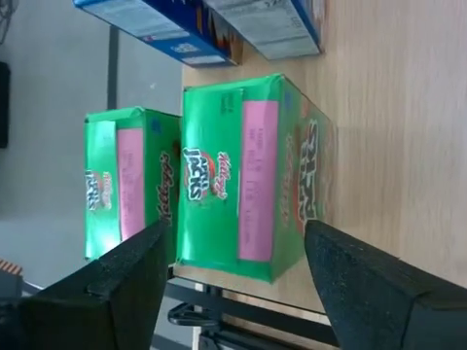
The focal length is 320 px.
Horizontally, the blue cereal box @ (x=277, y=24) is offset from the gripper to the right.
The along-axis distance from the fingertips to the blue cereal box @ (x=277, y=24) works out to nine centimetres.
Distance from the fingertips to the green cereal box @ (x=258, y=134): three centimetres.
